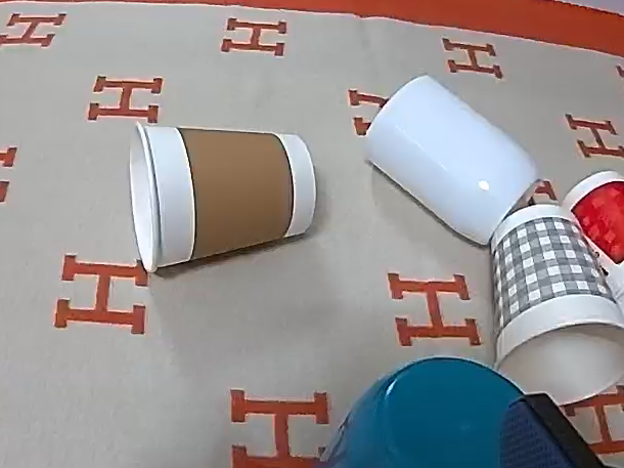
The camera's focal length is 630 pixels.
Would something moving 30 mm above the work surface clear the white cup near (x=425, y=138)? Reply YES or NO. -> NO
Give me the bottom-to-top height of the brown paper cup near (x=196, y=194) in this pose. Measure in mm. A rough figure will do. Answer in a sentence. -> Its top is 67 mm up.
